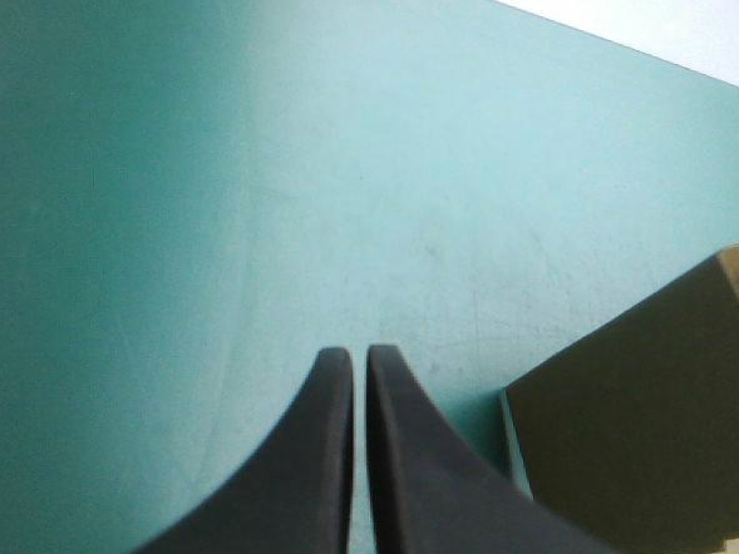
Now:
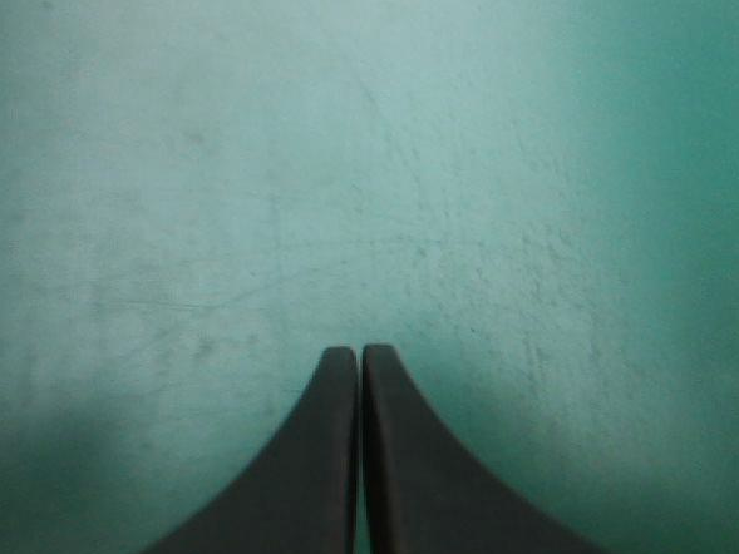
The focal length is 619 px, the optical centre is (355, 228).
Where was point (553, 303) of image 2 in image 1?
hidden
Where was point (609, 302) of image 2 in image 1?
hidden
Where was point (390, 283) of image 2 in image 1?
[549, 356]
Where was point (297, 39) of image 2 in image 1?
[492, 202]
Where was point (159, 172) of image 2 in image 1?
[412, 269]
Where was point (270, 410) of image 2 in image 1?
[469, 415]
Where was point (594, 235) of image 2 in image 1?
hidden
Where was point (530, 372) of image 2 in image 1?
hidden
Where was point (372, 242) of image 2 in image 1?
[536, 328]
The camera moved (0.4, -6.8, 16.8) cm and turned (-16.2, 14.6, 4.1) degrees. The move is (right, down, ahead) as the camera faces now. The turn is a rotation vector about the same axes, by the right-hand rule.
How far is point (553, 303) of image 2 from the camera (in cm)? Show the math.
Same point in image 1: hidden, so can't triangulate
Estimated depth ≈ 32.8 cm
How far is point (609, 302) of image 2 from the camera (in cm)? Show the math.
Same point in image 1: hidden, so can't triangulate
Estimated depth ≈ 35.1 cm
